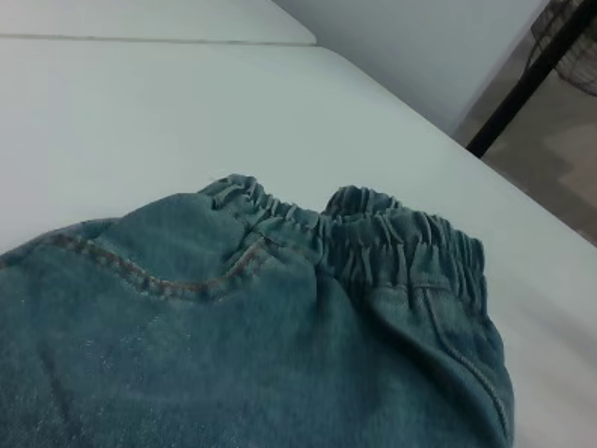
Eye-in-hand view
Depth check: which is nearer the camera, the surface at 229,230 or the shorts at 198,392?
shorts at 198,392
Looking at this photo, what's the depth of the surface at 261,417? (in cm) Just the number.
31.0
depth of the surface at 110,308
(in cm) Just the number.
31.8
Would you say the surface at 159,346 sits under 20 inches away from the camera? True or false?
True.
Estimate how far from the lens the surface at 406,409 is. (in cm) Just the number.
34.2
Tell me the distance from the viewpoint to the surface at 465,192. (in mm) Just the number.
757
